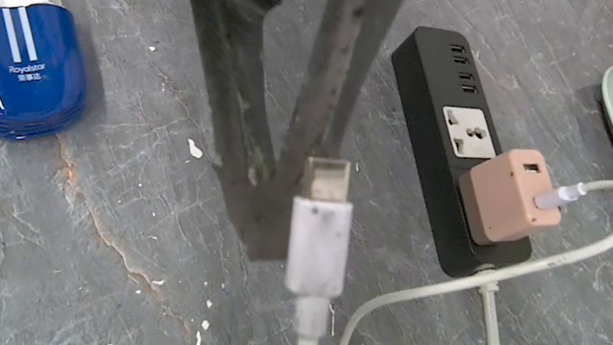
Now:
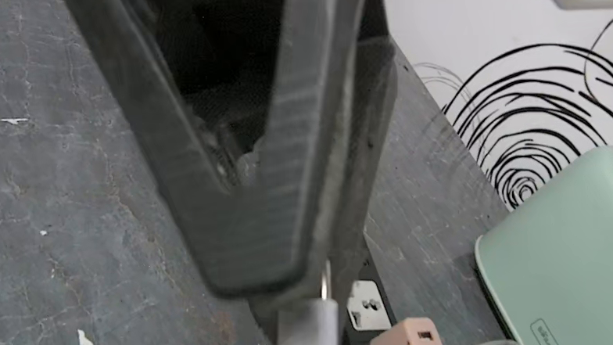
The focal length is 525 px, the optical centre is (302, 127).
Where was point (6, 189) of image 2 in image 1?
[115, 5]
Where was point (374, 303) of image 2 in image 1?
[479, 132]
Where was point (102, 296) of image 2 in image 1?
[208, 110]
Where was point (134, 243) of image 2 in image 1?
hidden
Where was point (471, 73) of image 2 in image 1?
out of view
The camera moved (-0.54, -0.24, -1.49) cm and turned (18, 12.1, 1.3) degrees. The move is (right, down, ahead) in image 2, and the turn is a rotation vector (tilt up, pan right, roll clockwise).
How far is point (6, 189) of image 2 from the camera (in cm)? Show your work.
Match in image 1: (115, 5)
Lens distortion: small, but non-square pixels can throw off triangulation
Depth by eye ≈ 30.6 cm
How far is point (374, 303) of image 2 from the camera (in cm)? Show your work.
Match in image 1: (479, 132)
Lens distortion: small, but non-square pixels can throw off triangulation
Depth by eye ≈ 36.5 cm
